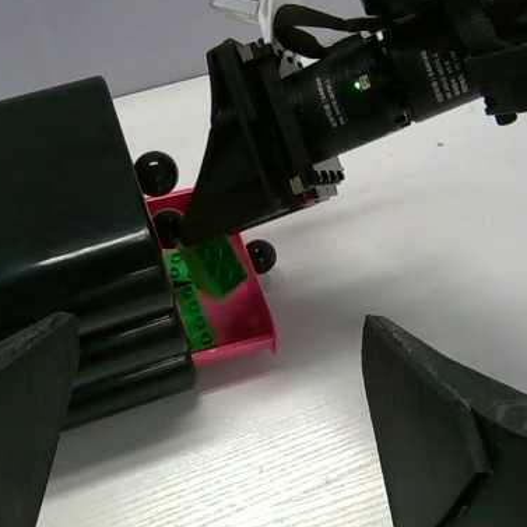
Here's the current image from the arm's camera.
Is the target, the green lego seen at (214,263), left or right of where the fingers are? left
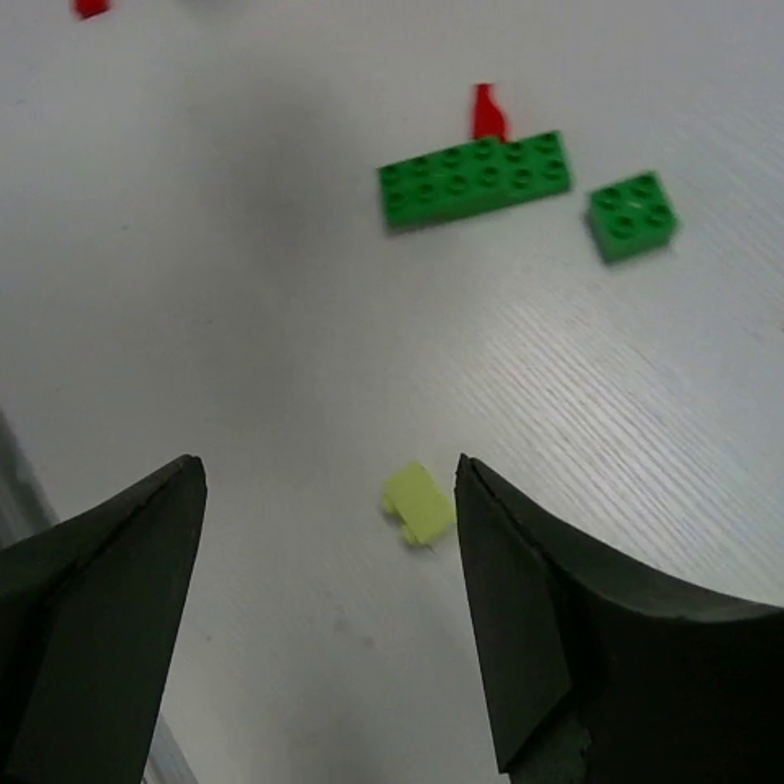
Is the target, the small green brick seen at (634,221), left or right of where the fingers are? right
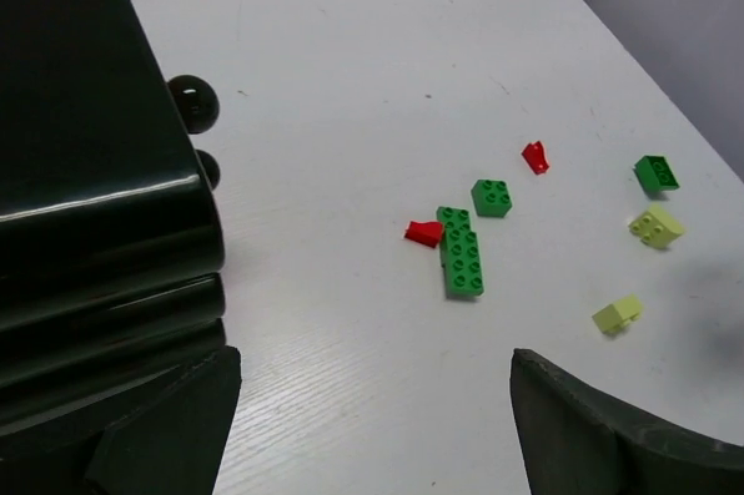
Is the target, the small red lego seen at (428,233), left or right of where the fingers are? right
